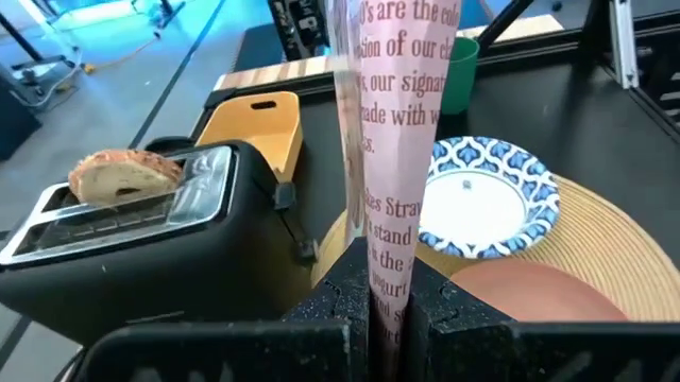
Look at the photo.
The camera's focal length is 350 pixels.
How far is point [393, 308] from point [312, 17]? Give it in centimetres. Round it.

42 cm

Point [64, 25] is how far from the camera? Give it in centimetres. Round it.

371 cm

What's the distance to point [232, 121] from the camera position? Give it in centimetres. Round it.

59 cm

How far into the scene is point [638, 311], counting from the camera? Give it in centimetres. Round it.

32 cm

Straight-line distance, point [638, 311] to point [64, 25]? Give it in centimetres. Round it.

512 cm

